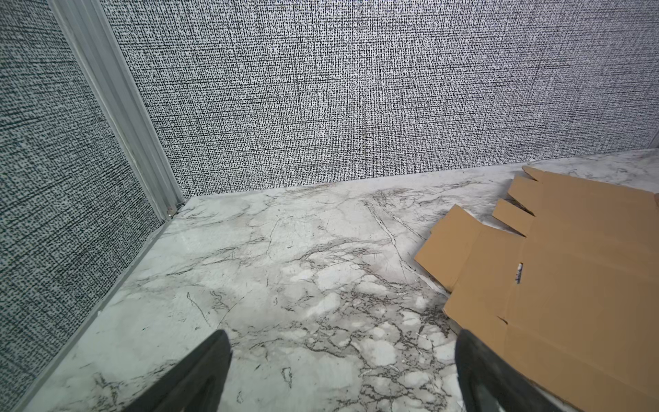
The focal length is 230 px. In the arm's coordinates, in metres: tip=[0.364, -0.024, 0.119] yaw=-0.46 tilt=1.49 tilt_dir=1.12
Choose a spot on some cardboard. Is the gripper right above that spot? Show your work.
Cardboard: pixel (570, 323)
Where the gripper would land: below the picture
Error right in the picture ≈ 0.214 m
Error up in the picture ≈ 0.077 m
Picture right, in the arm's axes = (cos(yaw), sin(yaw)) = (cos(-0.46), sin(-0.46)) = (0.896, -0.444)
Picture up, in the arm's axes = (-sin(yaw), cos(yaw)) = (0.444, 0.896)
Move = error right × picture right + error up × picture up = 0.214 × (0.896, -0.444) + 0.077 × (0.444, 0.896) = (0.226, -0.026) m
Target = tip + move = (0.364, -0.024) + (0.226, -0.026) = (0.590, -0.050) m
Distance to move = √(0.226² + (-0.026)²) = 0.227 m
Lined up (within 0.02 m)? 0.227 ≥ 0.02, so no
